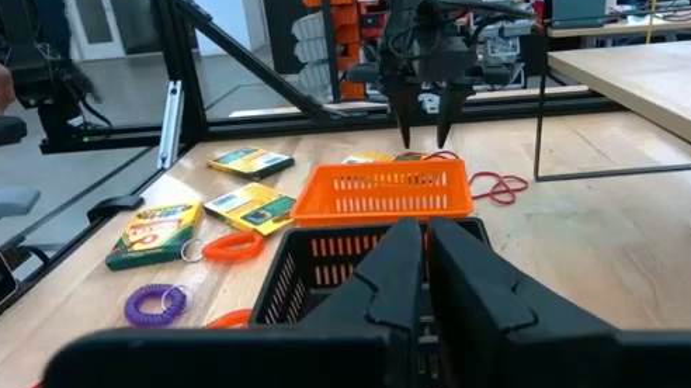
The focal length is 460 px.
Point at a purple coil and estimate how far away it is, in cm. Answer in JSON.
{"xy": [180, 304], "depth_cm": 36.9}
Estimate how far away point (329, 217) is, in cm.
37.6
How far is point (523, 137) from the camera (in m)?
0.680
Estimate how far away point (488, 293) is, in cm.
6.8
